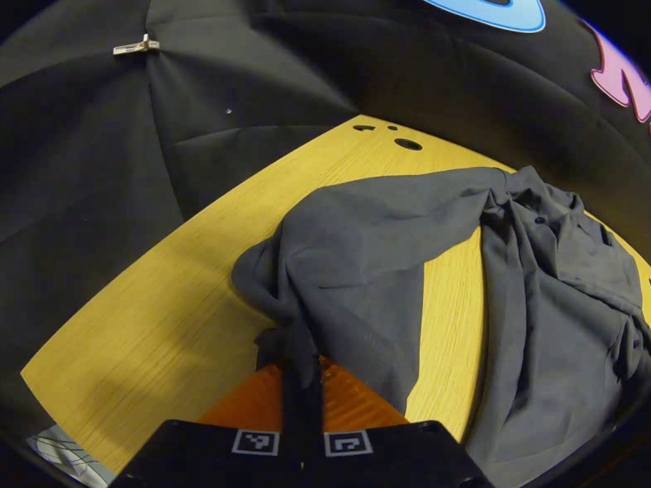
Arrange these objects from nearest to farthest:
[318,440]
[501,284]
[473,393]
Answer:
[318,440]
[473,393]
[501,284]

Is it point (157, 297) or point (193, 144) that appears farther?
point (193, 144)

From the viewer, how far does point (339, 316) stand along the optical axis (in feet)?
0.511

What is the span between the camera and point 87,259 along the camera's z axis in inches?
15.66

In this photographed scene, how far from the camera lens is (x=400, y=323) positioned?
172 mm

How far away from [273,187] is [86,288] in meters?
0.528

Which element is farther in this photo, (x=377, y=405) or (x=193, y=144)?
(x=193, y=144)

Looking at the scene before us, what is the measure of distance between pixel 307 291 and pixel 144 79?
56.6 centimetres

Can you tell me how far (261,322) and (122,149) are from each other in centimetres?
50.5

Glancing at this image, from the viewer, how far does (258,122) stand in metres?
0.546

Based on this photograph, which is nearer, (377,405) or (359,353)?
(377,405)

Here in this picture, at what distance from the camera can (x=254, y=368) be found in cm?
13.9

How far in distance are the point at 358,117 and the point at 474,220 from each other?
0.446 metres

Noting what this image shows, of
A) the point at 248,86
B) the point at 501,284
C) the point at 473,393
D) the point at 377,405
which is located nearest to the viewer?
the point at 377,405

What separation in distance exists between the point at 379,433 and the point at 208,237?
0.703 feet

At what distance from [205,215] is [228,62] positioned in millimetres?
450

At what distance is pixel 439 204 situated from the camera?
25.8 cm

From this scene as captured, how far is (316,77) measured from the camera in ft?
1.601

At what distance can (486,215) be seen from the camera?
28.7 centimetres

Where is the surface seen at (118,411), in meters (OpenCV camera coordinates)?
(-0.126, 0.120, 0.093)

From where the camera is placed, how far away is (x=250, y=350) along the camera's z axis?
0.148 meters

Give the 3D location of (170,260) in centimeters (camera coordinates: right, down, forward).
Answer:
(-12.9, 1.6, 19.5)

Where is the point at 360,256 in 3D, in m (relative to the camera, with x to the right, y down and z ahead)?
(0.027, 0.011, 0.200)
